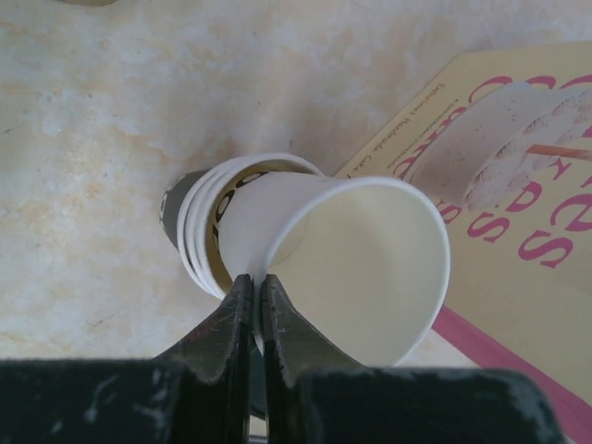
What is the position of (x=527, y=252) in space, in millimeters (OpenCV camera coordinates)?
(112, 15, 201)

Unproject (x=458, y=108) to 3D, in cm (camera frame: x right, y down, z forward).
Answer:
(13.0, -9.1, 33.0)

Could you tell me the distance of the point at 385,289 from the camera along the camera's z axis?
0.191 meters

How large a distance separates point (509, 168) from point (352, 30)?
18.6 centimetres

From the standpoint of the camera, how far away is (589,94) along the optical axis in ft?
0.818

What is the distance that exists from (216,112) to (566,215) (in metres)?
0.250

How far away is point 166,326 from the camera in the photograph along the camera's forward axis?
36.4 centimetres

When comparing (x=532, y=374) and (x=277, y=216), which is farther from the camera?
(x=532, y=374)

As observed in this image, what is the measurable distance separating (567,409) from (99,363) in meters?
0.181

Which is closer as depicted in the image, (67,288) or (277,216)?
(277,216)

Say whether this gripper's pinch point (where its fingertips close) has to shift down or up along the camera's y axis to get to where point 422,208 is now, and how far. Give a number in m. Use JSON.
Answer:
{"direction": "up", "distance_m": 0.027}

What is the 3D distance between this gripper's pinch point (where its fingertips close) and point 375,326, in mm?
67

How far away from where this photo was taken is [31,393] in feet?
0.100

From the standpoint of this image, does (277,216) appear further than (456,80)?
No

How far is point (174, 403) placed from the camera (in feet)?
0.102

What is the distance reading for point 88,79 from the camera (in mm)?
289

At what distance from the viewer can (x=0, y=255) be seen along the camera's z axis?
11.79 inches

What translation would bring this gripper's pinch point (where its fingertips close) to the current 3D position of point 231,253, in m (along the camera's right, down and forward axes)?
(-0.015, -0.007, 0.028)

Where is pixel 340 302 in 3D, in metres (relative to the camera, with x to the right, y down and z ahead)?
(0.022, 0.040, 0.202)

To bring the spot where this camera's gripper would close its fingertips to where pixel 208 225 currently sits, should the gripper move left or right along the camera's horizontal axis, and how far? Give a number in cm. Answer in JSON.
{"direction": "left", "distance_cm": 3.1}

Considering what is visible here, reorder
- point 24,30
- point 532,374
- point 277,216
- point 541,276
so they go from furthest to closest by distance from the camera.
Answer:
point 24,30, point 541,276, point 532,374, point 277,216

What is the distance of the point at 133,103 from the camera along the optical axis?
0.304 meters

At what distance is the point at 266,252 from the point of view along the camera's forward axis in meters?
0.131

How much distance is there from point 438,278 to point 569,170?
0.107 m

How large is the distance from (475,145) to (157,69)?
241 millimetres

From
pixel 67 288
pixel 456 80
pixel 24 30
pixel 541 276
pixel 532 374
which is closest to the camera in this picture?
pixel 532 374
